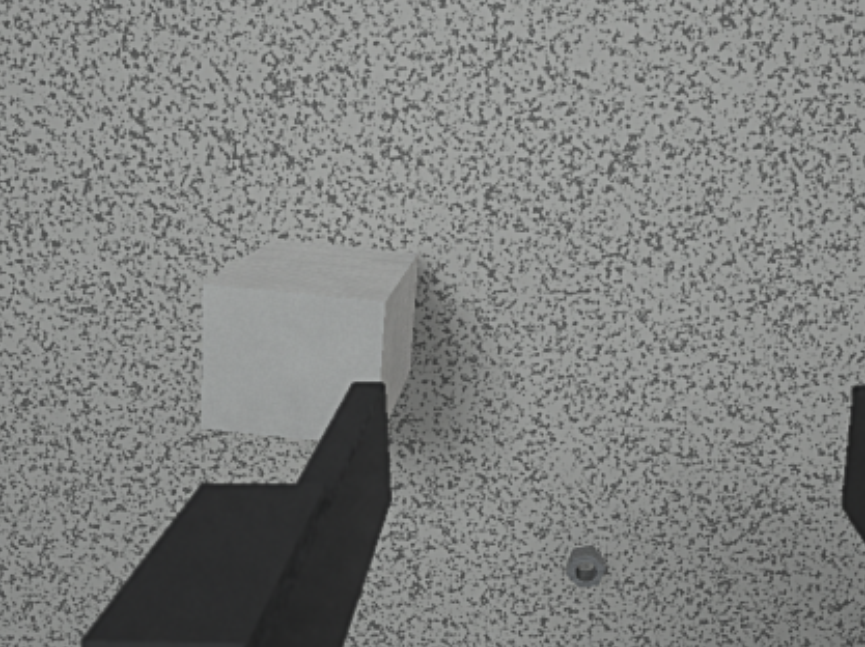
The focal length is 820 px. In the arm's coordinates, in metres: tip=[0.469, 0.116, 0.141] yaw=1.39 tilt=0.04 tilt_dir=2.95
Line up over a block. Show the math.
Block: at (303, 334)
Going straight down, the gripper lands at: (579, 253)
Error right in the image ≈ -0.081 m
Error up in the image ≈ -0.010 m
Image right, in the arm's axes = (cos(yaw), sin(yaw)) = (cos(1.39), sin(1.39)) = (0.180, 0.984)
Image up, in the arm's axes = (-sin(yaw), cos(yaw)) = (-0.984, 0.180)
Move = error right × image right + error up × image up = -0.081 × (0.180, 0.984) + (-0.010) × (-0.984, 0.180) = (-0.005, -0.082) m
Target = tip + move = (0.469, 0.116) + (-0.005, -0.082) = (0.464, 0.034) m
Distance to move = √((-0.005)² + (-0.082)²) = 0.082 m
Already lined up (within 0.02 m)? 0.082 ≥ 0.02, so no
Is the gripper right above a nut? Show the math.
Nut: at (586, 575)
Going straight down, the gripper lands at: (579, 253)
Error right in the image ≈ 0.003 m
Error up in the image ≈ -0.126 m
Image right, in the arm's axes = (cos(yaw), sin(yaw)) = (cos(1.39), sin(1.39)) = (0.180, 0.984)
Image up, in the arm's axes = (-sin(yaw), cos(yaw)) = (-0.984, 0.180)
Move = error right × image right + error up × image up = 0.003 × (0.180, 0.984) + (-0.126) × (-0.984, 0.180) = (0.125, -0.020) m
Target = tip + move = (0.469, 0.116) + (0.125, -0.020) = (0.594, 0.096) m
Distance to move = √(0.125² + (-0.020)²) = 0.127 m
Lined up (within 0.02 m)? 0.127 ≥ 0.02, so no
